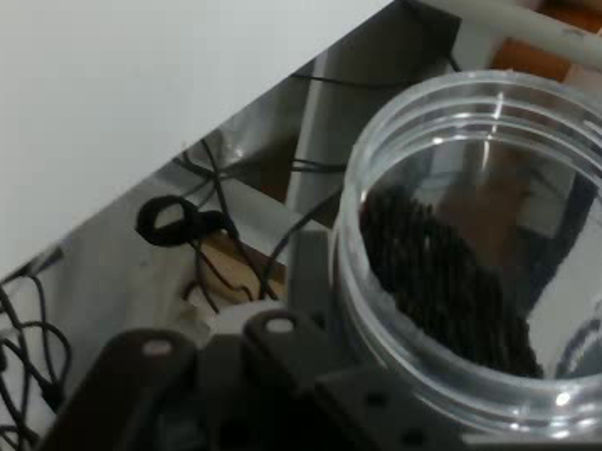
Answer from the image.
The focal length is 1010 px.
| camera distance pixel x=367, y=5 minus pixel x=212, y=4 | 0.17 m |
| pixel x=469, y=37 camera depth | 1.33 m |
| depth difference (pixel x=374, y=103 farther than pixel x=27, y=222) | 1.29 m |
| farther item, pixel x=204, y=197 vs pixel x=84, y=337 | pixel x=84, y=337 |
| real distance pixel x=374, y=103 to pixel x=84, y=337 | 0.63 m |
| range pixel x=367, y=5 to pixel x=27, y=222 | 0.30 m |
